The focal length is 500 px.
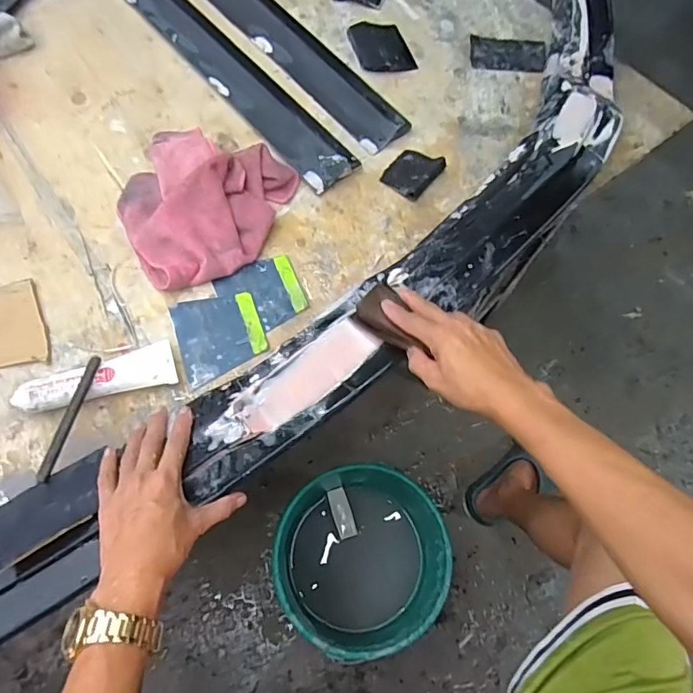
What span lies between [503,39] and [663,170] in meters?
0.928

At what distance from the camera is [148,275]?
2.031ft

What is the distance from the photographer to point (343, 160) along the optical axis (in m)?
0.671

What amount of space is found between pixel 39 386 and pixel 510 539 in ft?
3.000

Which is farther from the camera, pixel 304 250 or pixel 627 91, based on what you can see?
pixel 627 91

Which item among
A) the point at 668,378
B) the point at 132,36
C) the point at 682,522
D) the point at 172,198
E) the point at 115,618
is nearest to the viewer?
the point at 682,522

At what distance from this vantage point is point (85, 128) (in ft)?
2.346

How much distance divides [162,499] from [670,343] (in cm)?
129.2

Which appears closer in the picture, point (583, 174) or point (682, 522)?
point (682, 522)

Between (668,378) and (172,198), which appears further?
(668,378)

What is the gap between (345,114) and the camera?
722 mm

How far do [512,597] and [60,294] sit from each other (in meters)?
0.971

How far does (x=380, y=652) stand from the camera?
729 millimetres

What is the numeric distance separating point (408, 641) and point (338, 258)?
0.565m

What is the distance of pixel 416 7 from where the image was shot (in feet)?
2.698

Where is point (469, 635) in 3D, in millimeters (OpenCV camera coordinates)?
(239, 559, 964)

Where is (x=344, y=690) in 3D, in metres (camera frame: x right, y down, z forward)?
(-0.003, 0.629, 0.912)

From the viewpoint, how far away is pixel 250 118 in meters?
0.713

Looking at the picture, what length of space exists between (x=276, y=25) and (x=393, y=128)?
267mm

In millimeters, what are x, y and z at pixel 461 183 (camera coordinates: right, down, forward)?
(156, -221, 678)

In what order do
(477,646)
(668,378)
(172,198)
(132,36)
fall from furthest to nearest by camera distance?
(668,378), (477,646), (132,36), (172,198)

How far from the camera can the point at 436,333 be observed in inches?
18.37

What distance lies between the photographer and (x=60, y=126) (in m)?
0.716
